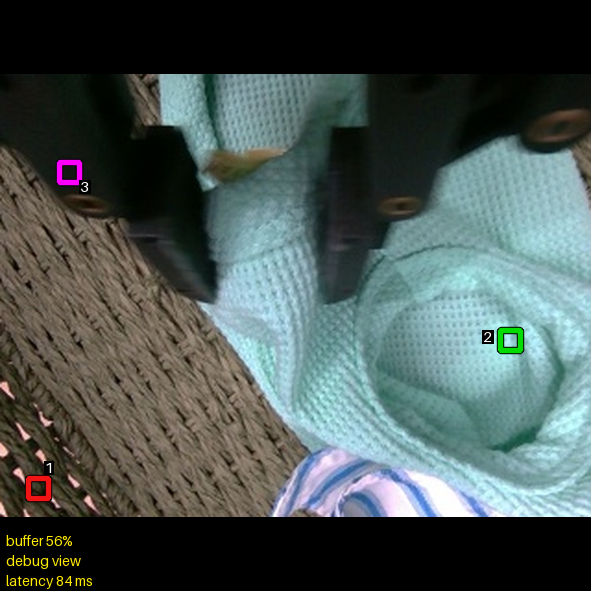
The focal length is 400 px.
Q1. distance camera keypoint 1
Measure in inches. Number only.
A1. 5.1

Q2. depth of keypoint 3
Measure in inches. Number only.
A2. 2.5

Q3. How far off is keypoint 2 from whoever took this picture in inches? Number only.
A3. 4.2

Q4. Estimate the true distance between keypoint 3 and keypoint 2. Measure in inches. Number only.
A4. 4.2

